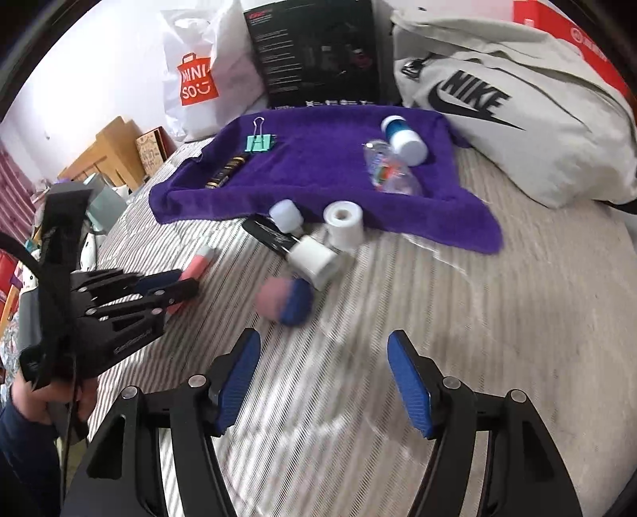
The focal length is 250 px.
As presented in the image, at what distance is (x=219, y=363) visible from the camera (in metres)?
0.083

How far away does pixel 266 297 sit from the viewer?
0.583ft

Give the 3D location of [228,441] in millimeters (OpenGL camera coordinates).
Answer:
(-68, -122, -134)

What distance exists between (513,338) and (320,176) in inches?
9.72

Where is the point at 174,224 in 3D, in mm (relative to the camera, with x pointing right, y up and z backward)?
(-197, 61, -277)

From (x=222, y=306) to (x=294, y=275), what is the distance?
0.224 ft

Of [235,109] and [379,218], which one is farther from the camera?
[235,109]

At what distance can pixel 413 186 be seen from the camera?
0.651 feet

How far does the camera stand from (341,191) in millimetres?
193

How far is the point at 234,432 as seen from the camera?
13.8cm

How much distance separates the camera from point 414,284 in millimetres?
180

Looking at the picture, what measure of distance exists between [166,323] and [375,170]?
9.81 inches

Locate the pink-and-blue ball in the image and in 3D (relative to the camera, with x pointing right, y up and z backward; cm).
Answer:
(285, 298), at (-2.7, -2.0, -17.1)

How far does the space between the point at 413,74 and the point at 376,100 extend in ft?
0.297

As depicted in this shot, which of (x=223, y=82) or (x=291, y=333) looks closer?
(x=291, y=333)

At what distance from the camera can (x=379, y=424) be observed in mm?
130

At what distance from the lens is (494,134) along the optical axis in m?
0.197

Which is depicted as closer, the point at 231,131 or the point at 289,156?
the point at 289,156
